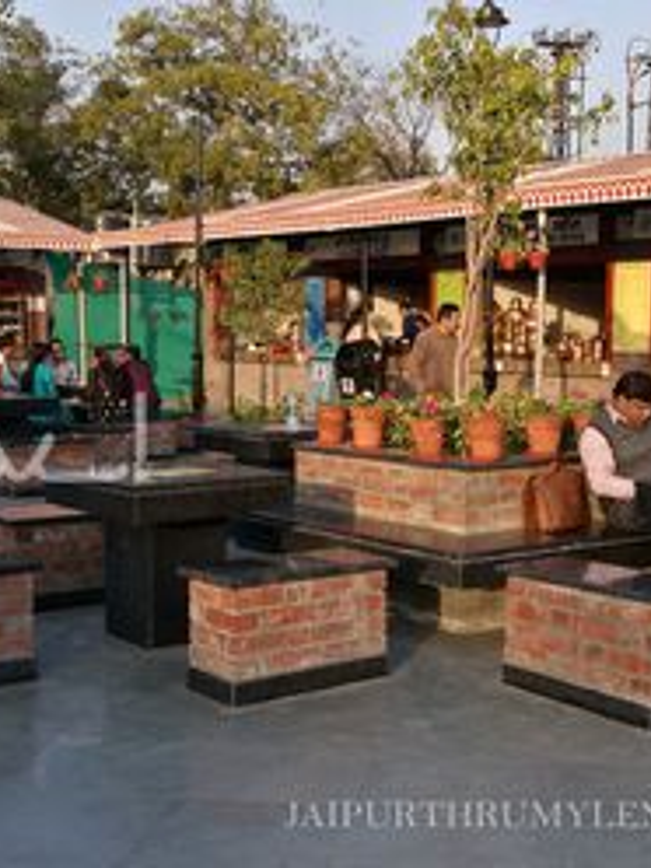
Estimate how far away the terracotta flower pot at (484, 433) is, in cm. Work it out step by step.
Opposite edges: (484, 410), (484, 463)
Actual size ≈ 25.0 cm
Apparent size = 463 - 410 = 53 px
Focal length ≈ 1320 px
Distance from the camera = focal length * actual size / apparent size = 1320 * 25.0 / 53 = 622.6 cm
